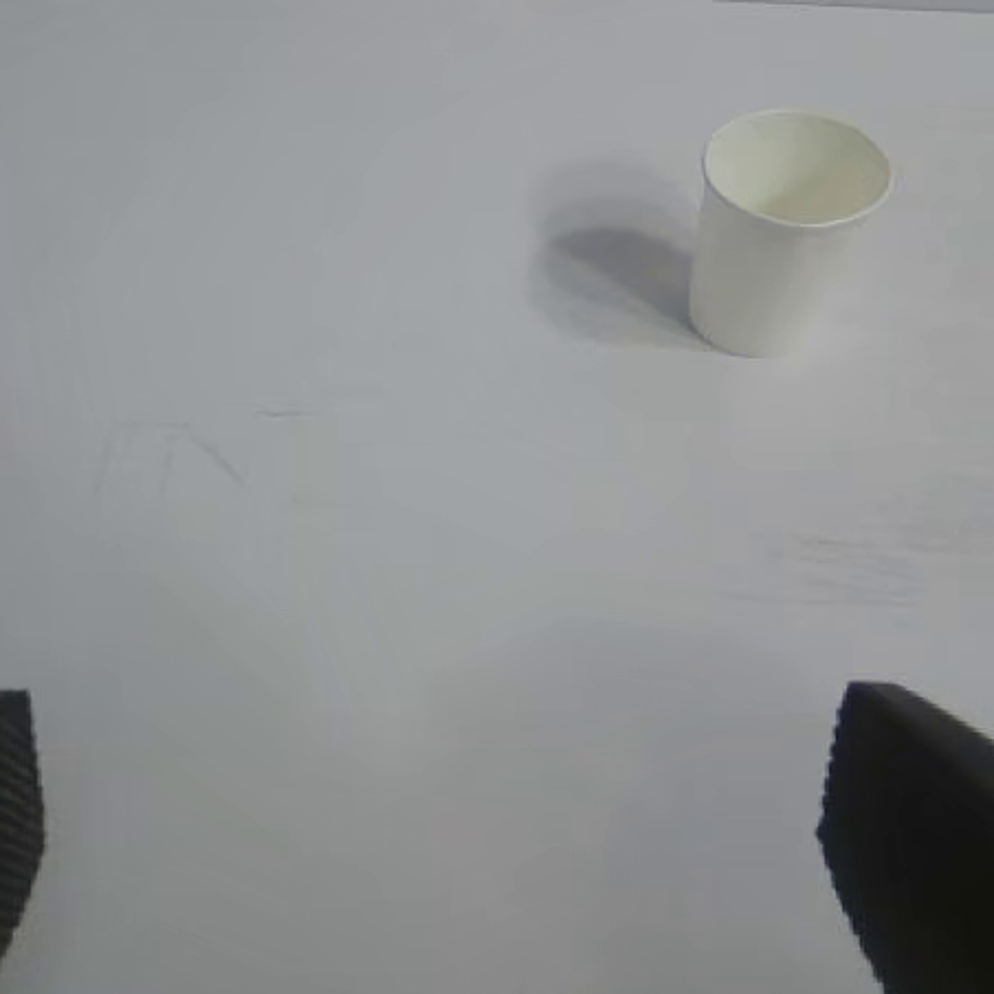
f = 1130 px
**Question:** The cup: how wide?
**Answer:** 66 mm

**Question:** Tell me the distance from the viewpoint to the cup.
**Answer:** 499 mm

